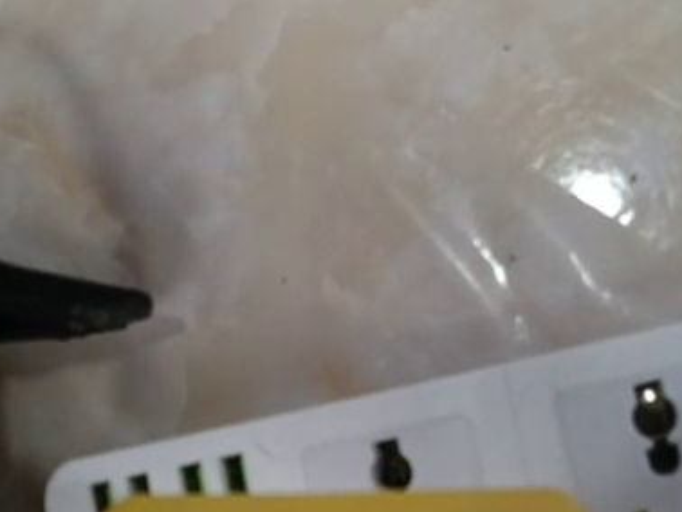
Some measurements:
larger camera distance point (345, 38) or point (495, 475) - point (345, 38)
larger camera distance point (513, 105) or point (641, 365) - point (513, 105)
point (442, 130) / point (641, 365) distance - 7.4cm
camera depth of point (509, 127) - 20.4cm
point (192, 440) z distance from camera - 18.3cm
camera range to point (442, 130) - 20.8cm
point (513, 105) to point (509, 127) dist - 0.5cm
